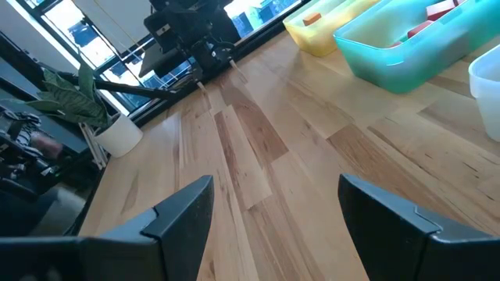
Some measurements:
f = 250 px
Along the gripper's own axes, the yellow bin at (313, 36) is offset from the fingertips by nine centimetres to the right, seven centimetres up and thirty-eight centimetres forward.
The left/right displacement of the teal bin at (398, 67) relative to the tool tip is fifteen centimetres to the right.
